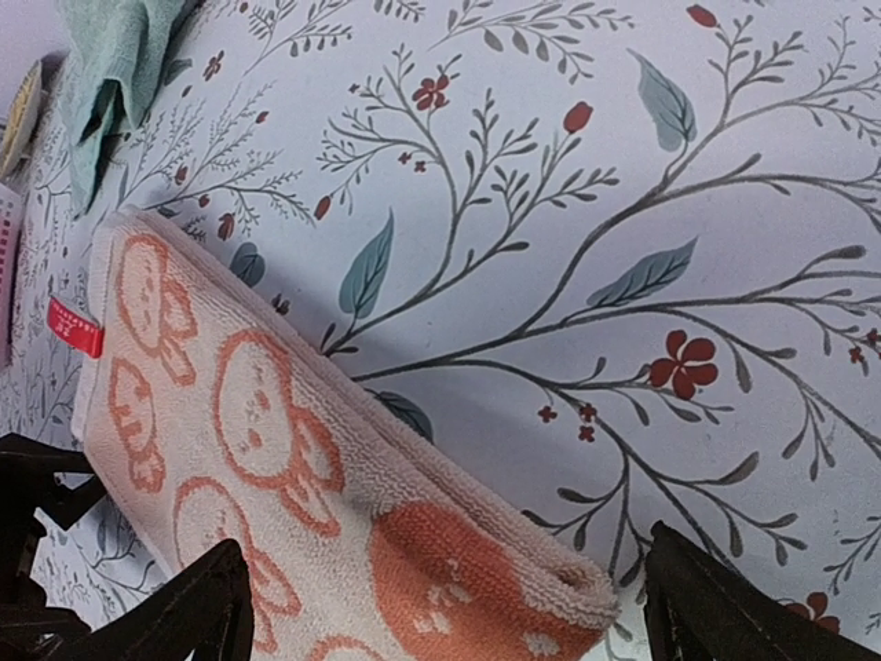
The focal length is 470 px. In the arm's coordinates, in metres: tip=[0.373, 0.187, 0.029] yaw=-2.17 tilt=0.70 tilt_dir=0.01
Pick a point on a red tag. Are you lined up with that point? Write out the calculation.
Red tag: pixel (69, 324)
Going straight down, the gripper lands at: (451, 565)
Error right in the picture: about -0.192 m
Error up in the picture: about 0.066 m
Picture right, in the arm's axes = (cos(yaw), sin(yaw)) = (cos(-2.17), sin(-2.17)) = (-0.564, -0.826)
Picture up, in the arm's axes = (-sin(yaw), cos(yaw)) = (0.826, -0.564)
Move = error right * picture right + error up * picture up = -0.192 * (-0.564, -0.826) + 0.066 * (0.826, -0.564) = (0.163, 0.121) m
Target = tip + move = (0.373, 0.187) + (0.163, 0.121) = (0.536, 0.308) m
Length of the move = sqrt(0.163^2 + 0.121^2) = 0.203 m
Lined up (within 0.02 m)? 0.203 >= 0.02, so no
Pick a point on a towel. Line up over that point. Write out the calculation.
Towel: pixel (218, 430)
Going straight down, the gripper lands at: (451, 565)
Error right in the picture: about -0.087 m
Error up in the picture: about 0.026 m
Picture right, in the arm's axes = (cos(yaw), sin(yaw)) = (cos(-2.17), sin(-2.17)) = (-0.564, -0.826)
Picture up, in the arm's axes = (-sin(yaw), cos(yaw)) = (0.826, -0.564)
Move = error right * picture right + error up * picture up = -0.087 * (-0.564, -0.826) + 0.026 * (0.826, -0.564) = (0.071, 0.057) m
Target = tip + move = (0.373, 0.187) + (0.071, 0.057) = (0.444, 0.244) m
Length of the move = sqrt(0.071^2 + 0.057^2) = 0.091 m
Lined up already (within 0.02 m)? 0.091 >= 0.02, so no
